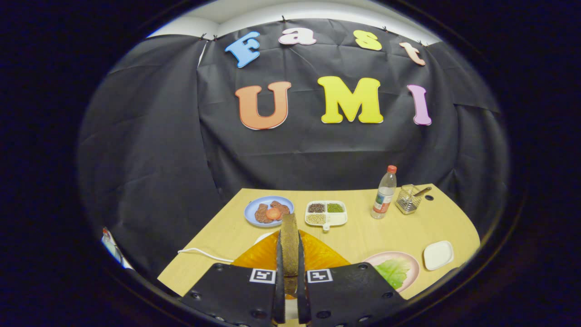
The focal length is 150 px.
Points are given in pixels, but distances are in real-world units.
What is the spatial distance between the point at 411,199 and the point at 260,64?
1.080 metres

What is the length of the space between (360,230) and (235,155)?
756 millimetres

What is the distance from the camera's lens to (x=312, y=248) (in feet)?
0.328

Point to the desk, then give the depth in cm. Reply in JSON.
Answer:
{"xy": [363, 234], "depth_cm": 40.7}

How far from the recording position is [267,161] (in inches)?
31.99

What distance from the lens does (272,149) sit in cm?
79.1

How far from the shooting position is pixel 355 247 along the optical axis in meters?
0.355

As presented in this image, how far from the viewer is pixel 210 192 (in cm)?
80.3

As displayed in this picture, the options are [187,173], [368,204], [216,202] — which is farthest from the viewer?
[216,202]

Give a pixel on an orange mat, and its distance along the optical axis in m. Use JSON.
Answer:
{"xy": [320, 254], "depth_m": 0.090}

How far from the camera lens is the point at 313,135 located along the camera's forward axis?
0.753 meters

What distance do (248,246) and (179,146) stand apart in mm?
657

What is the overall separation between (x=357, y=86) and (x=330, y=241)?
0.843 meters

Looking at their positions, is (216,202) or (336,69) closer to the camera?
(336,69)

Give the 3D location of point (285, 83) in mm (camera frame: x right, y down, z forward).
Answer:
(-49, -514, 668)

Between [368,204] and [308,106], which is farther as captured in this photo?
[308,106]

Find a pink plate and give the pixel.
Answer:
(415,264)

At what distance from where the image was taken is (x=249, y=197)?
0.703 meters

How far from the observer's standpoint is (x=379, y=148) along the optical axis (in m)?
0.726

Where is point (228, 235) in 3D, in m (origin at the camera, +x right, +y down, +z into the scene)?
(-0.237, 0.287, 0.431)
